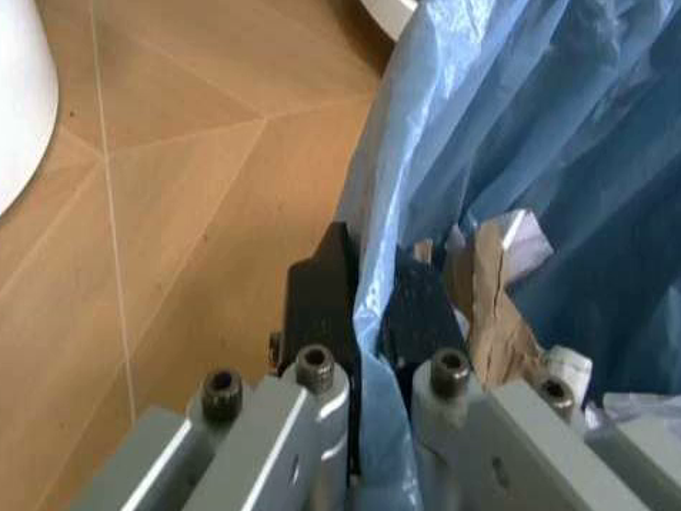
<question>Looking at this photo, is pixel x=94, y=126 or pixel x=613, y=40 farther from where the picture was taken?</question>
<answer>pixel x=94, y=126</answer>
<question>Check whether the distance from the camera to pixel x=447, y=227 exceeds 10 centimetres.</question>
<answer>yes</answer>
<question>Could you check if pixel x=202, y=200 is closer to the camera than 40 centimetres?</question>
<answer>no</answer>
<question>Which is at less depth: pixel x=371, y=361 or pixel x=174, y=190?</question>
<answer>pixel x=371, y=361</answer>
